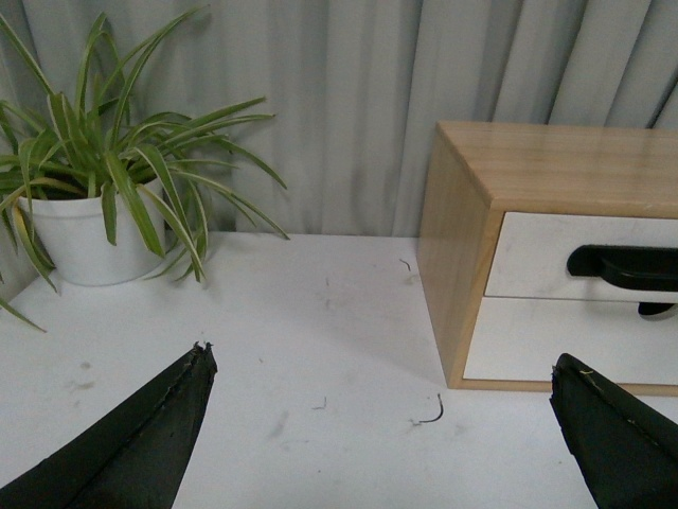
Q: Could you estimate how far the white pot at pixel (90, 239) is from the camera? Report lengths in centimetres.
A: ~51.1 centimetres.
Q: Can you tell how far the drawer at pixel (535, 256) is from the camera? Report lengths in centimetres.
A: ~34.5 centimetres.
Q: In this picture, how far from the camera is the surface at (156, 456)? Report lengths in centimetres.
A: ~7.6 centimetres.
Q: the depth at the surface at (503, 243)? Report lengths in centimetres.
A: ~33.9 centimetres.
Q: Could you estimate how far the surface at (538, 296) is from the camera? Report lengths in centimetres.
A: ~36.5 centimetres.
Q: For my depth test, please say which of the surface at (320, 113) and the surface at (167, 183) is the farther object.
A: The surface at (320, 113).
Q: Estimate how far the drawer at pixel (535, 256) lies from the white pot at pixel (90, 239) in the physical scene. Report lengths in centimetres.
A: ~49.2 centimetres.
